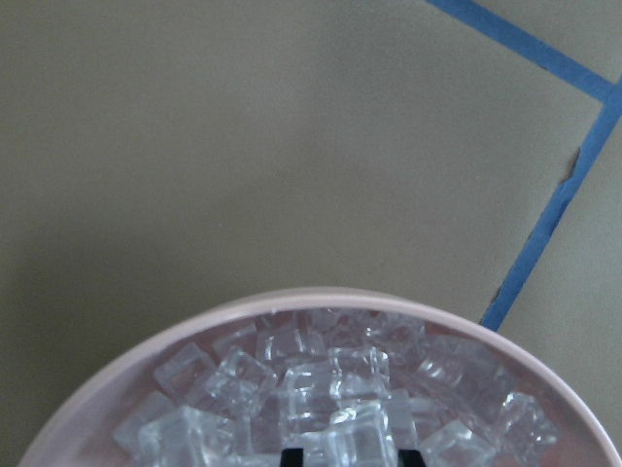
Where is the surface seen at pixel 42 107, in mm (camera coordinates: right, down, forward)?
(-124, -57, 206)

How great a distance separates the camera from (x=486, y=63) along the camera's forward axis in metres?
0.211

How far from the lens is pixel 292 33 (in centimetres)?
20.6

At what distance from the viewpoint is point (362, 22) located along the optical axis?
0.207m

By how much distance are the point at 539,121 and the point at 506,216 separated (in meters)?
0.048

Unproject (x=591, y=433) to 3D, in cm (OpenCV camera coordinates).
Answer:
(8.3, 6.0, 13.2)

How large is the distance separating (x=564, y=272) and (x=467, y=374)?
0.348 feet

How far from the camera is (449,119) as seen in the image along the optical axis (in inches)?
8.44

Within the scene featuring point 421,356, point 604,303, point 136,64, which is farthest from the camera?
point 604,303

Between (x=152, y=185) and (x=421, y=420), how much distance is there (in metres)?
0.156

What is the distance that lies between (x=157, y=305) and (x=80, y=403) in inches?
3.97

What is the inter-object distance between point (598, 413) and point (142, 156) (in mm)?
270

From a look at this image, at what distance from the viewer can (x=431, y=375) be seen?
166 millimetres

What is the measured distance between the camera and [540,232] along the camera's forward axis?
0.735ft

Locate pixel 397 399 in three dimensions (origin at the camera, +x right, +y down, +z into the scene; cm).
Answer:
(3.3, 6.3, 17.0)

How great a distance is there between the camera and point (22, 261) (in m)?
0.215

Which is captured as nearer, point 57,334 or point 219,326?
point 219,326

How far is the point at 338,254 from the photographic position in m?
0.221

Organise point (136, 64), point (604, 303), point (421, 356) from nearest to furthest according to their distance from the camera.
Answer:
point (421, 356), point (136, 64), point (604, 303)

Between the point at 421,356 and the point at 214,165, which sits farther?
the point at 214,165

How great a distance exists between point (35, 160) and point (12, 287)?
0.063 metres

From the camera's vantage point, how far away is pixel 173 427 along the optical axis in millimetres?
164

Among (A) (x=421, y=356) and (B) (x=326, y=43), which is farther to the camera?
(B) (x=326, y=43)
